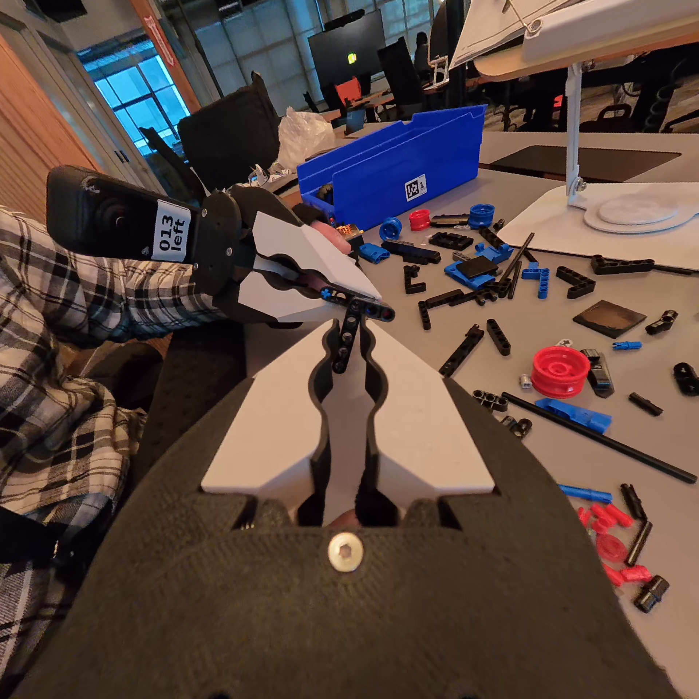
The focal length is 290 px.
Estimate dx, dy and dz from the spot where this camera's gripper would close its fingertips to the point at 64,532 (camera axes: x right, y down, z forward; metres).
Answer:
(-0.190, 0.136, 0.043)

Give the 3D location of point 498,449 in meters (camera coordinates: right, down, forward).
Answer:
(0.037, 0.025, 0.072)

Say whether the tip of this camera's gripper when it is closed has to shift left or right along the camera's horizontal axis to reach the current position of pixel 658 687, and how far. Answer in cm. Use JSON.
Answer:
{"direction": "right", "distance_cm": 4.1}

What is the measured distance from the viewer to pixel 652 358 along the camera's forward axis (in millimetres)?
197

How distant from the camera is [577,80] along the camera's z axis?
27.1 cm

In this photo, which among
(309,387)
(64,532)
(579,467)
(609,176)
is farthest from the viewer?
(609,176)

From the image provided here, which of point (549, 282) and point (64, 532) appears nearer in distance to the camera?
point (64, 532)

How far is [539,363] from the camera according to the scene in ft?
0.67

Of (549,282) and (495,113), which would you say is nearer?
(549,282)

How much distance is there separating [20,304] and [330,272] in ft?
0.96

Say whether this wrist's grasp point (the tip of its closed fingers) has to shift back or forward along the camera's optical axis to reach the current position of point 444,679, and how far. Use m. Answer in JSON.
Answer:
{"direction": "back", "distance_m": 0.115}

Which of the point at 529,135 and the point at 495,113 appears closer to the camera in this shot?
the point at 529,135

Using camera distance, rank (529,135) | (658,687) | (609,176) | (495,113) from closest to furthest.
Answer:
(658,687) → (609,176) → (529,135) → (495,113)

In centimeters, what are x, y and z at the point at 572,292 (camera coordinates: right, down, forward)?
(19.1, -4.9, 25.1)

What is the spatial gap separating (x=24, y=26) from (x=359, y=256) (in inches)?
219.03

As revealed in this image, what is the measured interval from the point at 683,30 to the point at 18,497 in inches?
21.84

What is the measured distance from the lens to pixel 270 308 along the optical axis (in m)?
0.19

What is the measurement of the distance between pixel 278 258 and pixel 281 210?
0.03 metres

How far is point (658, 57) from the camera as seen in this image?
1229 millimetres

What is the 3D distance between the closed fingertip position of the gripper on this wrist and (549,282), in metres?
0.23

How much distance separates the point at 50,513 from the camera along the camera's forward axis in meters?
0.20

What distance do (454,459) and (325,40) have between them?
6719 millimetres

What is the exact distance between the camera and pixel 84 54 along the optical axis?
4.20 m

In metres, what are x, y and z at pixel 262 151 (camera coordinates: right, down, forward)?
(-0.311, -0.708, 1.047)

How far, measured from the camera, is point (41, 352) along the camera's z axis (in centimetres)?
25.3

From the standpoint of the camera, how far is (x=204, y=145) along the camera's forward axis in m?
1.04

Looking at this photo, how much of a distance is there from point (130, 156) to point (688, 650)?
20.660 ft
